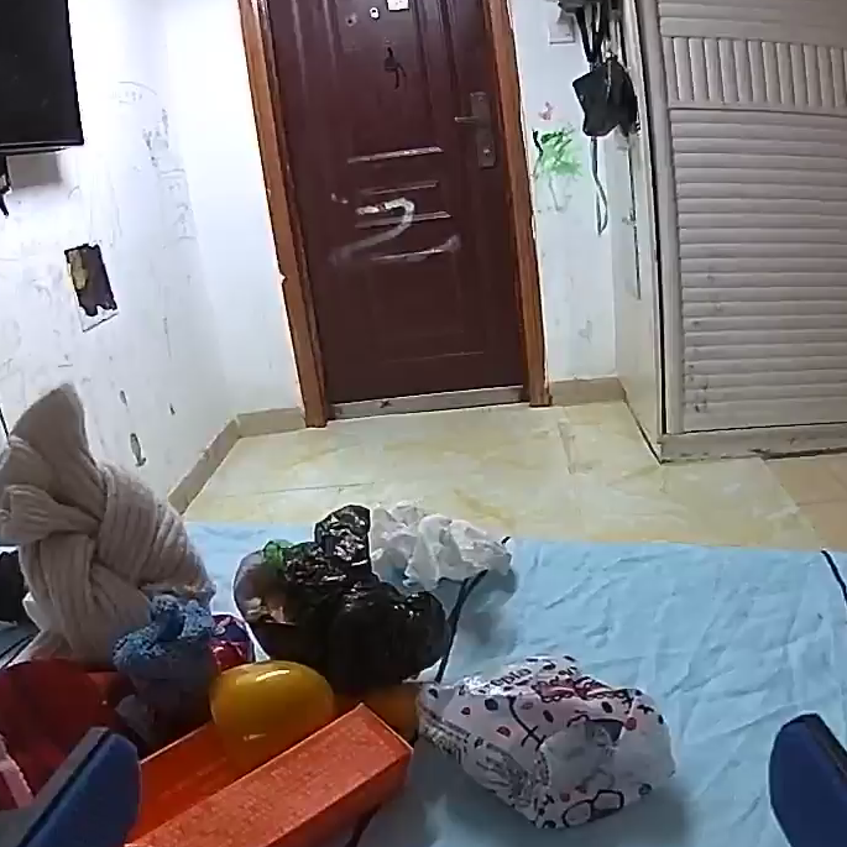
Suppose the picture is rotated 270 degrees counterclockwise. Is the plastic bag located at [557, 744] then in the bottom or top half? bottom
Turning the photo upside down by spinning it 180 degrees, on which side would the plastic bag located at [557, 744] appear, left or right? left
